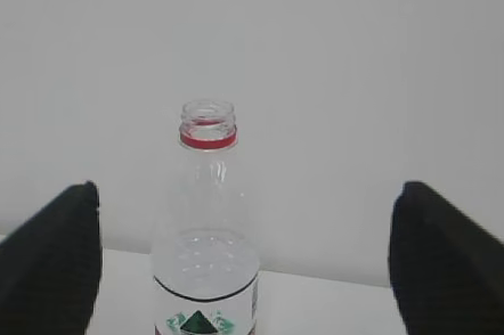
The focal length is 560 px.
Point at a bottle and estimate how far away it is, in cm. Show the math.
Position in the image: (205, 263)
Edge pixels: (154, 240), (251, 240)
Size in the image = 251 - 154 = 97 px
True size ≈ 5.8 cm
Distance from the camera = focal length * true size / size in the image = 560 * 5.8 / 97 = 33.5 cm
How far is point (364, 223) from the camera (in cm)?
49.4
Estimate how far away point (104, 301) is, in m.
0.468
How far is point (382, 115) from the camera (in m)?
0.458
